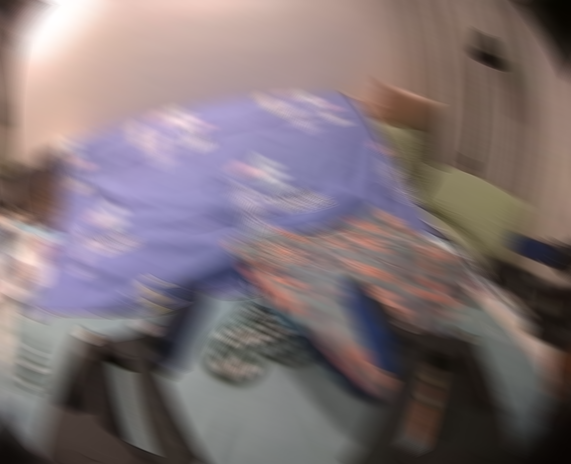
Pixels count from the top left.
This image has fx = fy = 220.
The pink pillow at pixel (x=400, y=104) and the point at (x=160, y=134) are 116 cm apart.
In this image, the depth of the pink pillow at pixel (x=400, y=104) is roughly 88 cm.
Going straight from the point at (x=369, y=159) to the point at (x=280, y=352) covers 82 cm.
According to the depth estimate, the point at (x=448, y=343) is 5 cm from the camera.
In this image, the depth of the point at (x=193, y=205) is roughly 63 cm.
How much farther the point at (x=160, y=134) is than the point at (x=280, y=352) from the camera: 52 cm.
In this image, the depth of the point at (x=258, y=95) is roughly 94 cm.
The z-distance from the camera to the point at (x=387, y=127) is 93 cm.
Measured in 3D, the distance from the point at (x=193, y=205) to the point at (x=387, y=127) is 97 cm.
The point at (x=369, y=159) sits 83 cm from the camera.
